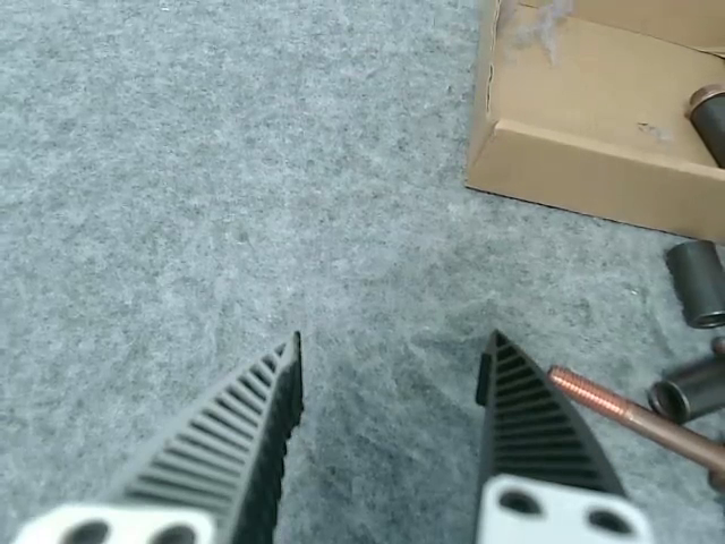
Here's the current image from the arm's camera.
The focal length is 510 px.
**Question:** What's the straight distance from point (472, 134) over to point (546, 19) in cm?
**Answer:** I get 12 cm.

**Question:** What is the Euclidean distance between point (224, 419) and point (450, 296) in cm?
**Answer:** Close to 12 cm.

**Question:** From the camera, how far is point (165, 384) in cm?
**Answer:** Its depth is about 17 cm.

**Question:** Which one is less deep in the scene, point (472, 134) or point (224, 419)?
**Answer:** The closer one is point (224, 419).

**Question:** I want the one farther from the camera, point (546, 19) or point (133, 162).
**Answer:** Point (546, 19) is deeper.

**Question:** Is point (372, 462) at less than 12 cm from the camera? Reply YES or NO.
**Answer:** NO

